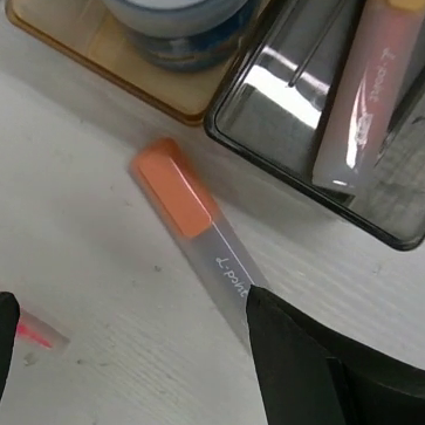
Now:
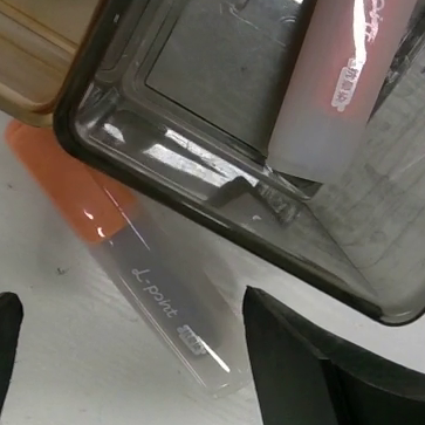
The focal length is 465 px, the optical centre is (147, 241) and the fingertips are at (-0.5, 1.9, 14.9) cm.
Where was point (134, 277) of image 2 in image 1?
[216, 265]
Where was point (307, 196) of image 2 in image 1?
[345, 205]
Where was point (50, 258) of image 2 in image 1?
[149, 258]
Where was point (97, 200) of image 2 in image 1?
[193, 206]
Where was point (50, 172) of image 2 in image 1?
[161, 188]
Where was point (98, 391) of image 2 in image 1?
[177, 374]
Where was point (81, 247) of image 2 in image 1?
[174, 248]
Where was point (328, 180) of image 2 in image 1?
[357, 194]
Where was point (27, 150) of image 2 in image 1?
[145, 174]
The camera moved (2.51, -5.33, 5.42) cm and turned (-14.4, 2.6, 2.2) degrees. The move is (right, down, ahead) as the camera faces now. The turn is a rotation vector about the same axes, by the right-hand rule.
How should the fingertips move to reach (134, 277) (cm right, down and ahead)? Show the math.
Match in image 1: (216, 265)
Lens distortion: small
With the camera's turn undone = (216, 265) rotated by (14.4, -2.6, -2.2) degrees = (194, 145)
Shift in y = 145 − 277 = -132 px
Pixels from centre = 145 − 241 = -96 px
Depth = (focal length × move down − pixels from centre × move ahead) ÷ shift = (465 × (-5.33) − (-96) × 5.42) ÷ (-132) = (-2478.45 − (-520.32)) ÷ (-132) = -1958.13 ÷ (-132) = 14.8 cm
Right of the camera = (x − centre x) × depth ÷ focal length = (134 − 147) × 14.8 ÷ 465 = -0.4 cm
Down from the camera = (y − centre y) × depth ÷ focal length = (277 − 241) × 14.8 ÷ 465 = 1.1 cm
From the fingertips = (right, down, depth) − fingertips = (-0.4, 1.1, 14.8) − (-0.5, 1.9, 14.9) = (0.1, -0.8, -0.1) cm
Between the fingers? maybe
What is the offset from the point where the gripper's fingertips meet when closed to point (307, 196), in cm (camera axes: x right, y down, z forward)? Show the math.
Match in image 1: (345, 205)
Lens distortion: small
With the camera's turn undone = (345, 205) rotated by (14.4, -2.6, -2.2) degrees = (327, 77)
Shift in y = 77 − 196 = -119 px
Pixels from centre = 77 − 241 = -164 px
Depth = (focal length × move down − pixels from centre × move ahead) ÷ shift = (465 × (-5.33) − (-164) × 5.42) ÷ (-119) = (-2478.45 − (-888.88)) ÷ (-119) = -1589.57 ÷ (-119) = 13.4 cm
Right of the camera = (x − centre x) × depth ÷ focal length = (307 − 147) × 13.4 ÷ 465 = 4.6 cm
Down from the camera = (y − centre y) × depth ÷ focal length = (196 − 241) × 13.4 ÷ 465 = -1.3 cm
From the fingertips = (right, down, depth) − fingertips = (4.6, -1.3, 13.4) − (-0.5, 1.9, 14.9) = (5.1, -3.2, -1.5) cm
Between the fingers? no
